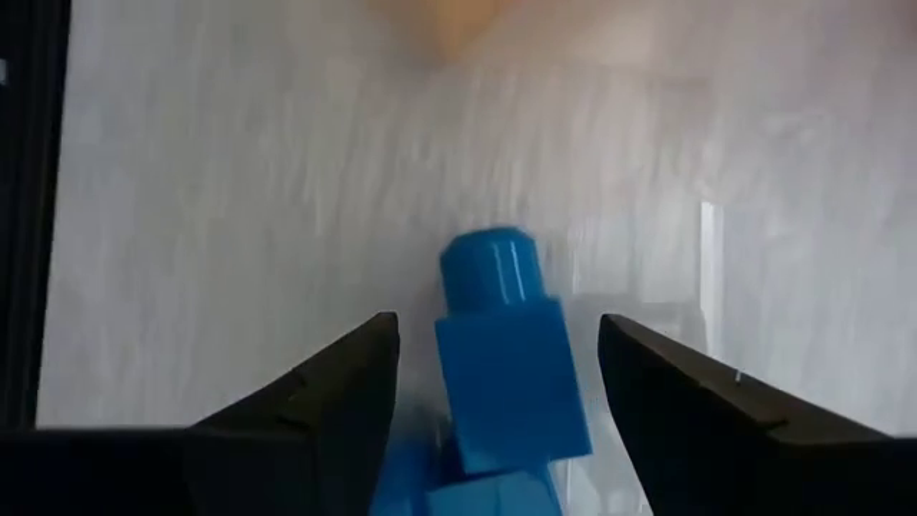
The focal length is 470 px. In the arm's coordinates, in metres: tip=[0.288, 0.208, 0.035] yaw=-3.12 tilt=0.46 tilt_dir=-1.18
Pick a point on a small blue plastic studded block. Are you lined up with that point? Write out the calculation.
Small blue plastic studded block: at (502, 334)
Spot straight below the gripper: (504, 332)
Gap right in the picture ≈ 0.000 m
Gap up in the picture ≈ -0.001 m
Picture right, in the arm's axes = (cos(yaw), sin(yaw)) = (cos(-3.12), sin(-3.12)) = (-1.000, -0.022)
Picture up, in the arm's axes = (-sin(yaw), cos(yaw)) = (0.022, -1.000)
Move = gap right × picture right + gap up × picture up = 0.000 × (-1.000, -0.022) + (-0.001) × (0.022, -1.000) = (0.000, 0.001) m
Goal = tip + move = (0.288, 0.208) + (0.000, 0.001) = (0.288, 0.209) m
Length of the move = √(0.000² + 0.001²) = 0.001 m
Lined up (within 0.02 m)? 0.001 < 0.02, so yes
